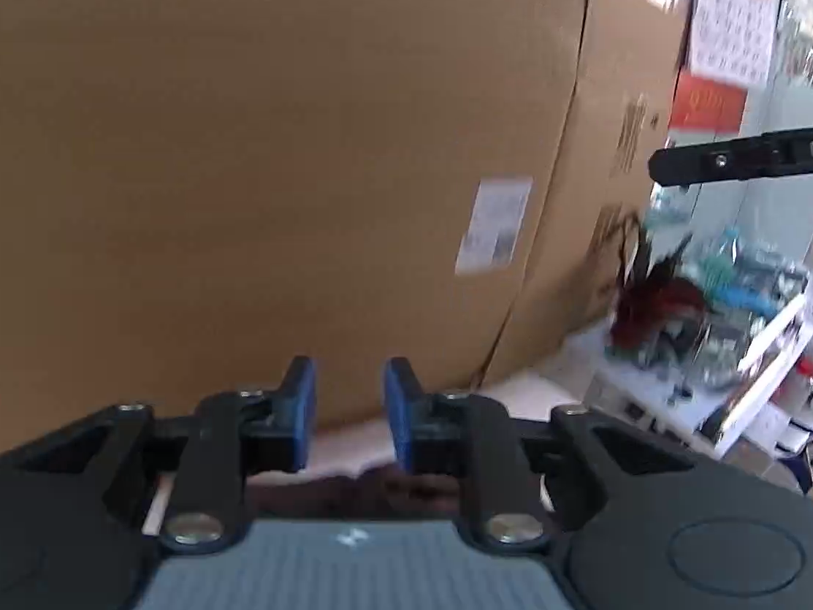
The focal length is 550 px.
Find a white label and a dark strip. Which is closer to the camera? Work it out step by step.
White label: at (494, 226), depth ≈ 51.1 cm
Dark strip: at (348, 489), depth ≈ 40.8 cm
Compare the depths: 40.8 < 51.1
Closer: dark strip
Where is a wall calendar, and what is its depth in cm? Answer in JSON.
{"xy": [732, 22], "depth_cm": 70.7}
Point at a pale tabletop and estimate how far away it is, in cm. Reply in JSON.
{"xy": [531, 383], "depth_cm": 62.9}
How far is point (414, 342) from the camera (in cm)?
53.5
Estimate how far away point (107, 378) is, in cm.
38.3
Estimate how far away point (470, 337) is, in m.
0.58
